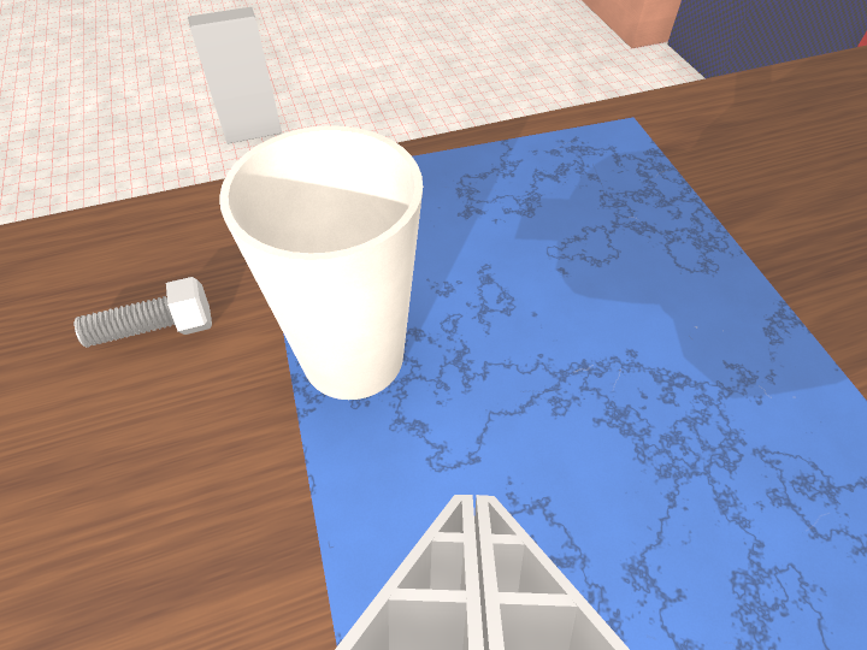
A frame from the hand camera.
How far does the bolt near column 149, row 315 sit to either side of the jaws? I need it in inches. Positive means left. +5.9
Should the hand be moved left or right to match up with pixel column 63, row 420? left
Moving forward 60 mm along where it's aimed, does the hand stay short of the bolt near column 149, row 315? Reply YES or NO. YES.
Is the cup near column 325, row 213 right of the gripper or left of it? left
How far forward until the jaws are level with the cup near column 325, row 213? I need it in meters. 0.146
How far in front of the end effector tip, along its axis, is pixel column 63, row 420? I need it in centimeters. 11.8
